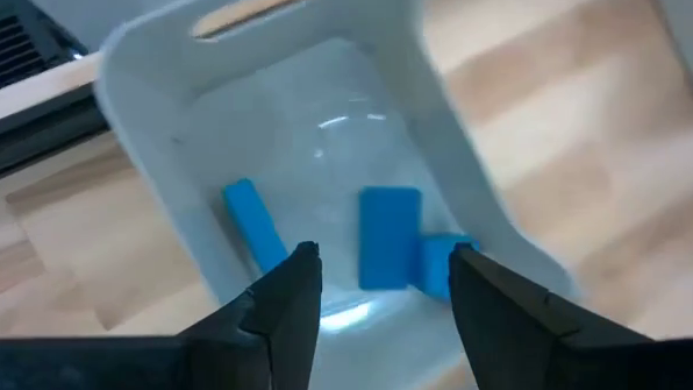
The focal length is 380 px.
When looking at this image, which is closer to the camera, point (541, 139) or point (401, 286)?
point (401, 286)

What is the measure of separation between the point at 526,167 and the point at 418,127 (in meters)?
0.088

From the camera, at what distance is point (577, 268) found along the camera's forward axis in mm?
257

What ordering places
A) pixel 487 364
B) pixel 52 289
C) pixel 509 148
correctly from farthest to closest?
pixel 509 148 → pixel 52 289 → pixel 487 364

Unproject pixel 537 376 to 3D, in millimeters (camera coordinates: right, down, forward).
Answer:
(32, 31, 63)

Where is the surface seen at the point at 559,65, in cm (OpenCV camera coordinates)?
(15.1, -9.1, 26.1)

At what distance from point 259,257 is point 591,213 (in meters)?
0.228

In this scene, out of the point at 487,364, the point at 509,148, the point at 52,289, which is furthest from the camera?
the point at 509,148

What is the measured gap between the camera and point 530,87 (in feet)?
0.842

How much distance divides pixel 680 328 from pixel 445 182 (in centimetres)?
21.9

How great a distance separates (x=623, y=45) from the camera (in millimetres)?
272

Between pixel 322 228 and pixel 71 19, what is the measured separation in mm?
962

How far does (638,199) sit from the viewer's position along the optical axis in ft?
0.883

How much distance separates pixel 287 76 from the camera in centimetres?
22.3

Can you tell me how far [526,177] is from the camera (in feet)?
0.831

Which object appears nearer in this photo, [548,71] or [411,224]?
[411,224]

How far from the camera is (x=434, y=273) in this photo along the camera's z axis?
0.674 ft

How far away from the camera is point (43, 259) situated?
19.9 centimetres

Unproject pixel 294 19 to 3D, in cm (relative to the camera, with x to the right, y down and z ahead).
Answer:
(-2.6, -8.8, 18.9)

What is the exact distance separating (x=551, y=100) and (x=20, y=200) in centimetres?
32.8

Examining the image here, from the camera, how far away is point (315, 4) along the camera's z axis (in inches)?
7.27

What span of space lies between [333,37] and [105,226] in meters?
0.168
